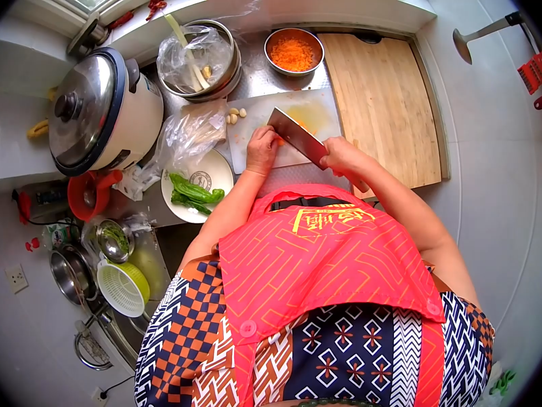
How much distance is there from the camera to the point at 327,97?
0.499 metres

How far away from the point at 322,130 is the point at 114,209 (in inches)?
26.77

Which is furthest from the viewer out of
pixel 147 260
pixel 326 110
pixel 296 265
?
pixel 147 260

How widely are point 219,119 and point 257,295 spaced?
426 mm

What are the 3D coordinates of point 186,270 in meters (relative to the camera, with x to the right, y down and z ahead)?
(-0.095, 0.077, 0.214)

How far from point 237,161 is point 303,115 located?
210mm

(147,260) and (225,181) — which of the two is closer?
(225,181)

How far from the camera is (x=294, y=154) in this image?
51.4cm

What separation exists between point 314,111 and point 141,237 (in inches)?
25.30

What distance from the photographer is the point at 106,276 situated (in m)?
0.560

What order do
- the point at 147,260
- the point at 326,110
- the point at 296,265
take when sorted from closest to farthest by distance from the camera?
the point at 296,265 → the point at 326,110 → the point at 147,260

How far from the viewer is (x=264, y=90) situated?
497mm

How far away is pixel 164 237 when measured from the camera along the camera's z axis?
955 mm

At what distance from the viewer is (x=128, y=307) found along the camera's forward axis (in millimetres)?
570

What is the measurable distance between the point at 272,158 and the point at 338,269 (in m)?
0.372

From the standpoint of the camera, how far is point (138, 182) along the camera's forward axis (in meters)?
0.507

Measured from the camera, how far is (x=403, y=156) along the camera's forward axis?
513 millimetres

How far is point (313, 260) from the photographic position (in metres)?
0.193

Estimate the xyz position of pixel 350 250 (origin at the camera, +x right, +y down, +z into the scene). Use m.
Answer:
(0.068, 0.040, 0.166)

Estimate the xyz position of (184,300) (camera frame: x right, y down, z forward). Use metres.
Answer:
(-0.092, 0.103, 0.191)

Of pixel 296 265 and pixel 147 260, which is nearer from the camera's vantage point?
pixel 296 265

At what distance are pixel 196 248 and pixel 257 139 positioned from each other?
266mm
